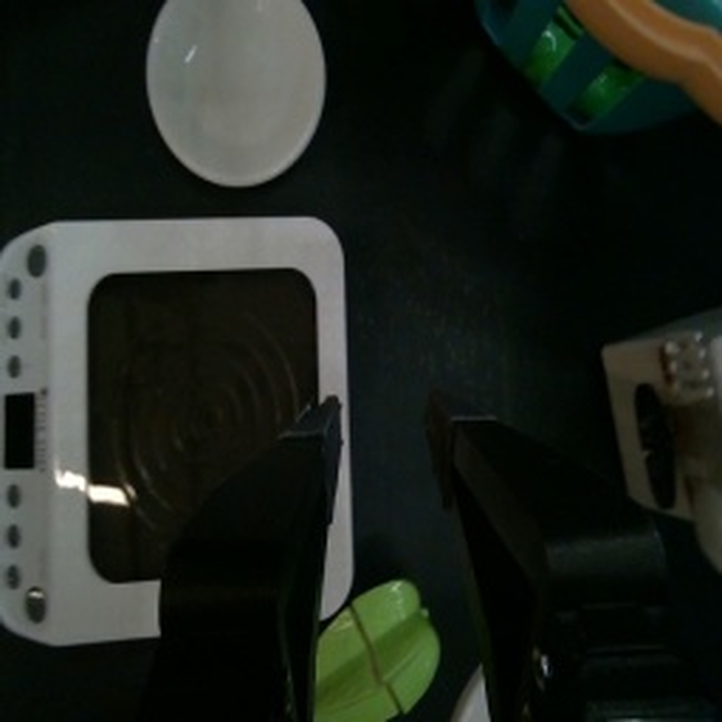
Q1. Pixel (142,630) is how far from the camera in cm? Say it as you would aloud.
A1. Twenty-two centimetres

Q2. Looking at this photo, what's the depth of pixel (334,252) in cm? Say it as you would aloud.
A2. Twenty-four centimetres

Q3. which one is more distant pixel (60,604) or pixel (582,421)
A3. Pixel (582,421)

Q4. distance camera pixel (263,119)
(in cm) Say it as you would aloud.
A4. Twenty-four centimetres

